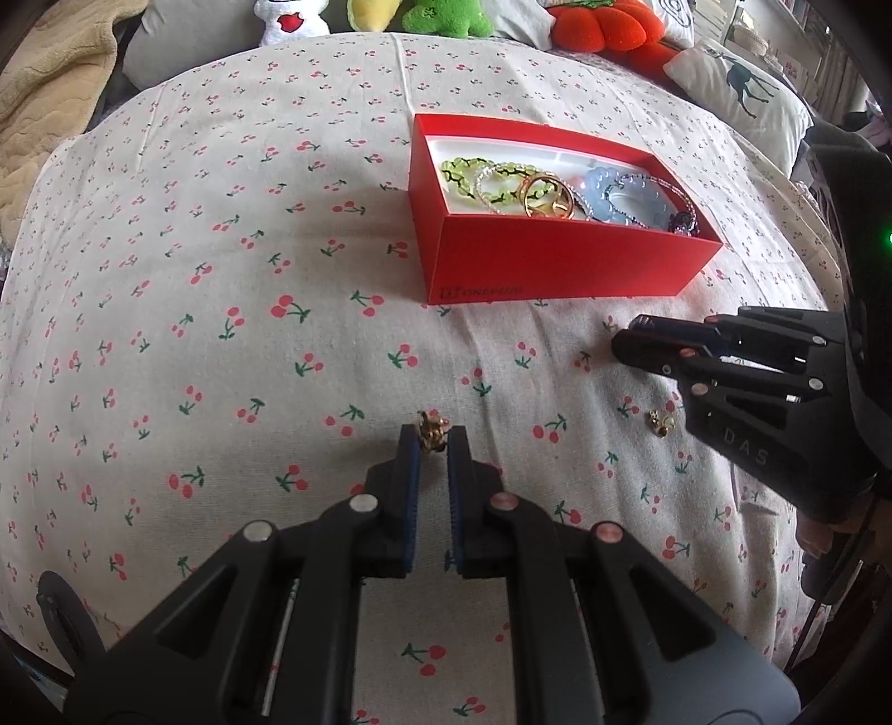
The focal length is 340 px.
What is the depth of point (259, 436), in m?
0.12
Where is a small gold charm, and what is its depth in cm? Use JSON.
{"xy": [432, 426], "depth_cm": 12.8}
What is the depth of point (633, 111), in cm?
31.9
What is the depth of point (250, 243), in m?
0.17
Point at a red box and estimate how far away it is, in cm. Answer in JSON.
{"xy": [475, 257], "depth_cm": 13.9}
